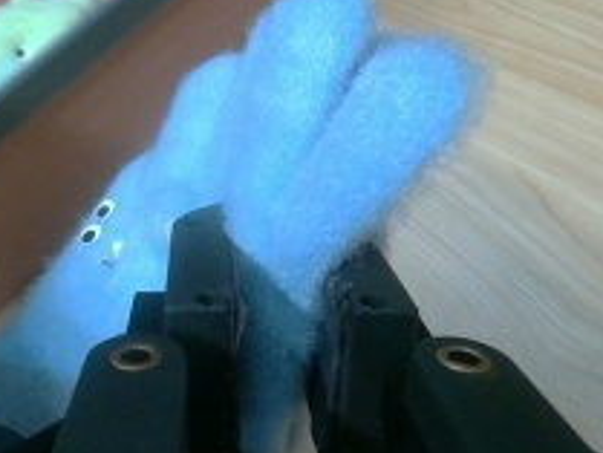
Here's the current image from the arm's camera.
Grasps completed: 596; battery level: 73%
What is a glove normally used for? Keeping a hand warm
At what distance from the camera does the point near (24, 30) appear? From where the picture was taken, the point near (24, 30) is about 0.271 metres away.
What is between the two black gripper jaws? Part of a fuzzy blue glove
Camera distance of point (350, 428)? Looking through the camera, point (350, 428) is about 0.077 metres away.
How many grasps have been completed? 596 grasps have been completed.
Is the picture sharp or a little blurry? A little blurry
